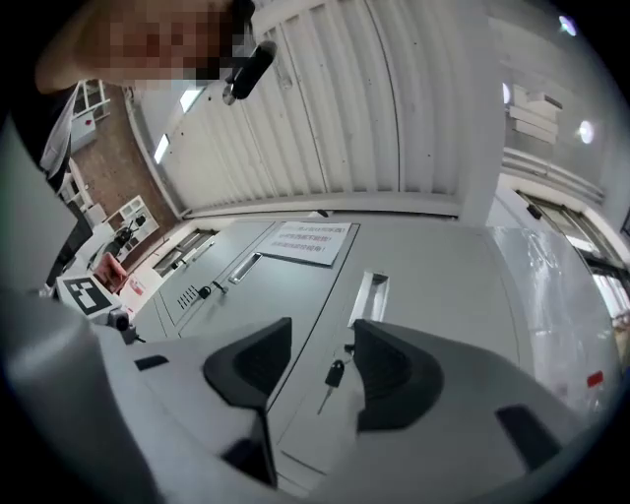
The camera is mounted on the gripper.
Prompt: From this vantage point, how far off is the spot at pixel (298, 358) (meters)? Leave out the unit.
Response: 0.165

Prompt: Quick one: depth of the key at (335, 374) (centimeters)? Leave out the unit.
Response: 14.0

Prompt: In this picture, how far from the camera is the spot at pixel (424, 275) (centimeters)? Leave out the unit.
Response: 21.0

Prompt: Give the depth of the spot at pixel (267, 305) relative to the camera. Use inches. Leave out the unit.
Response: 9.6

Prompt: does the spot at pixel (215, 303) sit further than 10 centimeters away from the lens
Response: Yes

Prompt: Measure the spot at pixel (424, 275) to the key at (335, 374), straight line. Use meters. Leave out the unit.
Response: 0.198

